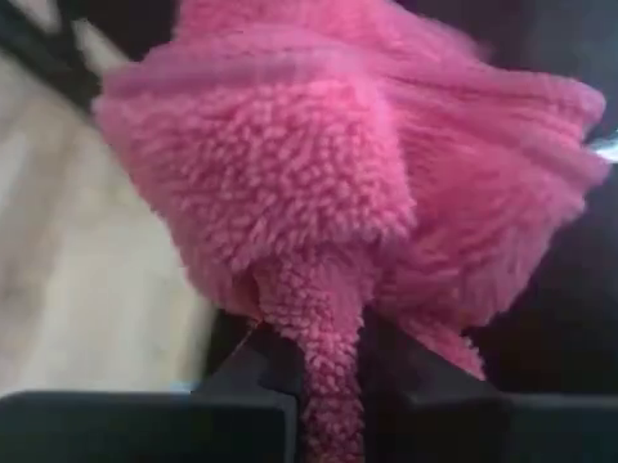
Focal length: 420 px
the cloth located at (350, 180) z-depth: 7.9 centimetres.
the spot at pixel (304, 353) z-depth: 7.3 centimetres.
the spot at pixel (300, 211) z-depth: 7.8 centimetres.
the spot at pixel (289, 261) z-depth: 8.1 centimetres.
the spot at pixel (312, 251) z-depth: 8.1 centimetres.
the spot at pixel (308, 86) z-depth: 8.0 centimetres.
